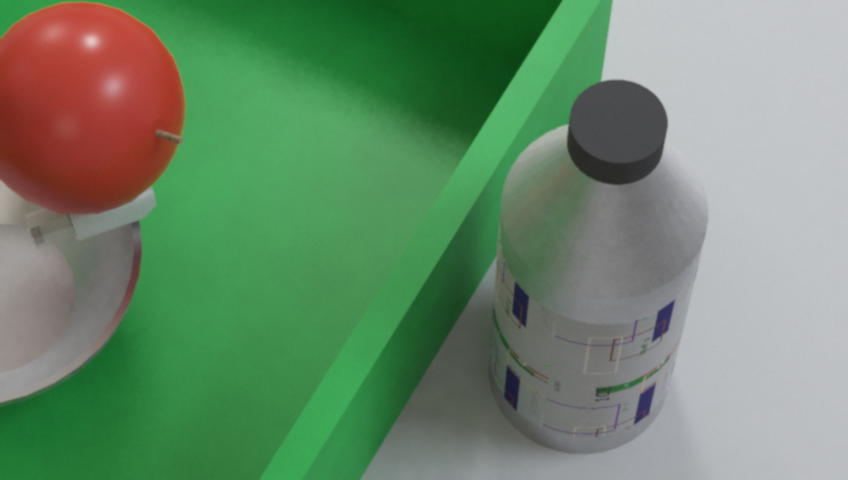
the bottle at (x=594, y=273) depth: 72.6 centimetres
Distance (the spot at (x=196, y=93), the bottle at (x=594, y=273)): 24.1 centimetres
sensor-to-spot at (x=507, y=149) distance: 81.2 centimetres
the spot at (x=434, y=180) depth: 88.9 centimetres
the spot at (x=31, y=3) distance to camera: 92.7 centimetres
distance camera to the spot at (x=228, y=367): 84.9 centimetres
